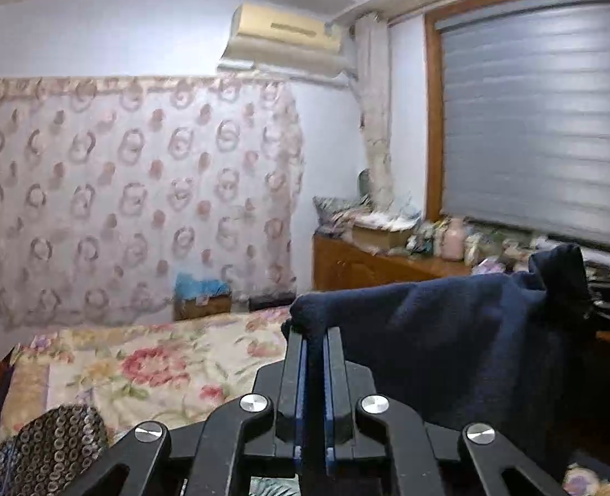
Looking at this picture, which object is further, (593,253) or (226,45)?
(226,45)

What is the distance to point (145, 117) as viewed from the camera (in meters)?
1.81

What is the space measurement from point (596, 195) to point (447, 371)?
1767mm

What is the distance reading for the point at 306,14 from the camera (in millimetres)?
2183

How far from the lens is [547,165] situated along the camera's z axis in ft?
4.72

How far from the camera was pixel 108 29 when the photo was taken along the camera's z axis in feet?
5.05

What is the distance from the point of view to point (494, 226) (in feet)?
5.87

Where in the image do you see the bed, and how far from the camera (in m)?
(146,368), 1.090 m

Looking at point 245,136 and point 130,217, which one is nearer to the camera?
point 130,217

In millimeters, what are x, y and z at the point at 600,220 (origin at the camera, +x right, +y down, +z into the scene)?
(1447, -147, 1213)

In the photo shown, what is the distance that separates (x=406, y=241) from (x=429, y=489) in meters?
2.06

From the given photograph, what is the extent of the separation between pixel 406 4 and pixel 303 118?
115.7 cm

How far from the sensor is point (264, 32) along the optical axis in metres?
1.92

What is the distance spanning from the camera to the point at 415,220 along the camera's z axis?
2.12 metres

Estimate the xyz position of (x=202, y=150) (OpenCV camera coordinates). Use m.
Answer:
(-0.644, -0.615, 2.033)

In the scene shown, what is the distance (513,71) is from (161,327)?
2279 mm

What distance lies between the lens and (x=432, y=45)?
1.90 metres

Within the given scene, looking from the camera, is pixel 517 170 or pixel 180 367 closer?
pixel 180 367
